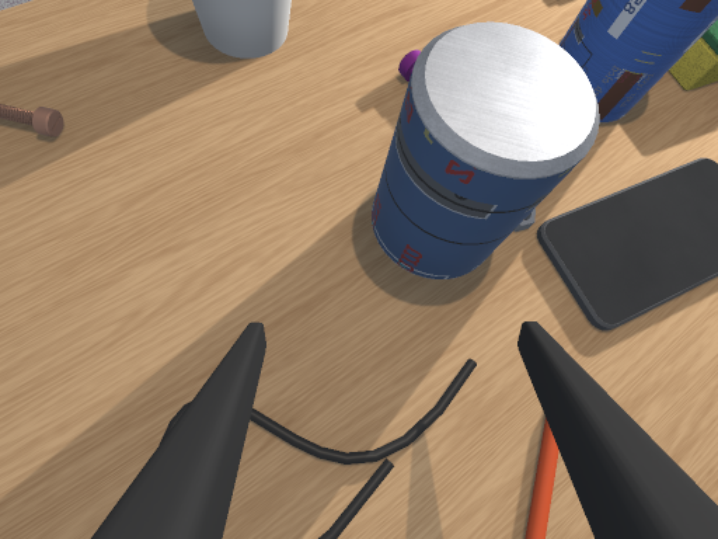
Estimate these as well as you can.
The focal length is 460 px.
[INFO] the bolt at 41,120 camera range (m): 0.249
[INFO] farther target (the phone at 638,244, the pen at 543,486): phone
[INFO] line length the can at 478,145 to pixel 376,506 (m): 0.165
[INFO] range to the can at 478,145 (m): 0.157
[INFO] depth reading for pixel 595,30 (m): 0.268
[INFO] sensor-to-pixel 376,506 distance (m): 0.211
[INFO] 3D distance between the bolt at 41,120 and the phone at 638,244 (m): 0.349
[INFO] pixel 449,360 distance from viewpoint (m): 0.241
